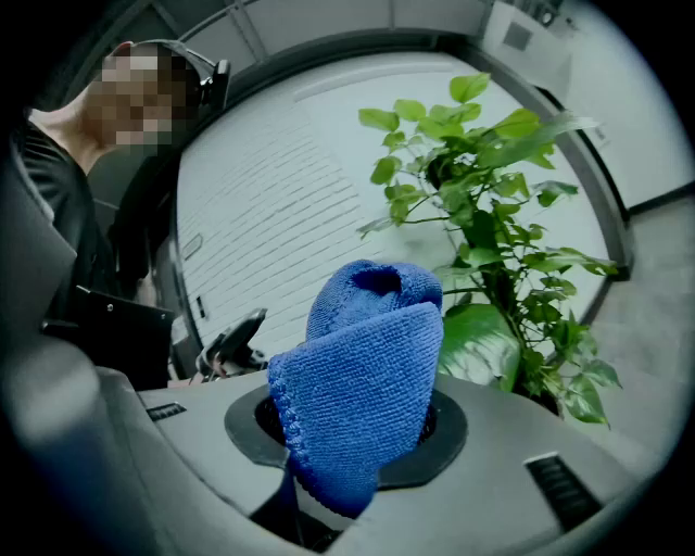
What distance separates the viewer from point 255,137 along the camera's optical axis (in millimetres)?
978

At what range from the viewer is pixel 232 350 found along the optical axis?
18.2 centimetres

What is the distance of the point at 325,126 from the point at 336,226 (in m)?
0.775

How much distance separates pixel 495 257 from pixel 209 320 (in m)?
1.458

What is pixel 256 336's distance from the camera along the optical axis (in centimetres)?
87.7

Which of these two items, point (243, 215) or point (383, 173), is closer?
point (383, 173)

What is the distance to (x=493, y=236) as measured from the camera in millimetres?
278

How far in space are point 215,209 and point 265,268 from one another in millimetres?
689

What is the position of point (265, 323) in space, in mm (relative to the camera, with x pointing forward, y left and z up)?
(870, 456, -267)

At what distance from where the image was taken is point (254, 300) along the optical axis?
0.886 meters

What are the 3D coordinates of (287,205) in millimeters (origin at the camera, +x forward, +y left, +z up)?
(887, 338, 414)

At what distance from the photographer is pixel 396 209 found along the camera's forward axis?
0.633 meters

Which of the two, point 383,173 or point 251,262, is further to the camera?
point 251,262

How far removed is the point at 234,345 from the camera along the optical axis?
0.182 metres

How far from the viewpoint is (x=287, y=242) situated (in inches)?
34.36

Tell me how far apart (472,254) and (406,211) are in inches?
18.09

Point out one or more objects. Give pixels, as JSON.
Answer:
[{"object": "cloth", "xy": [364, 381]}]
